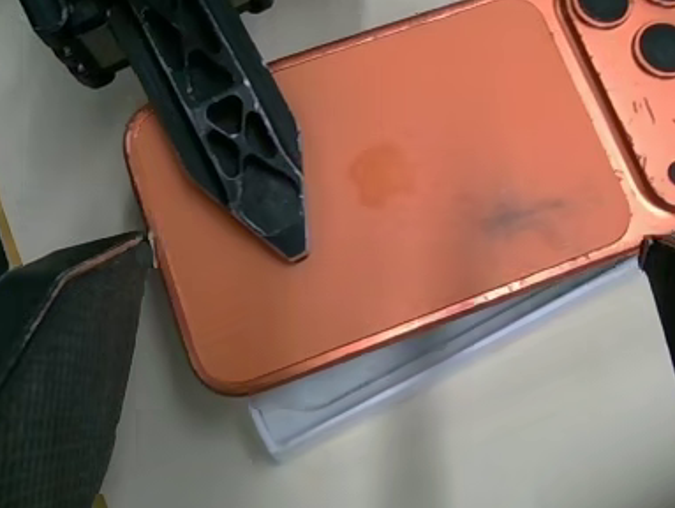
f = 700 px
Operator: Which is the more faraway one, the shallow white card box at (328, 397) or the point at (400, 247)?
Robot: The shallow white card box at (328, 397)
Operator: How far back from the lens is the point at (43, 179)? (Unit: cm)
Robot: Approximately 23.6 centimeters
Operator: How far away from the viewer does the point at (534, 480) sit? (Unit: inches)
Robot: Approximately 7.7 inches
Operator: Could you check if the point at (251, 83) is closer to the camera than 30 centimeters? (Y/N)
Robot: Y
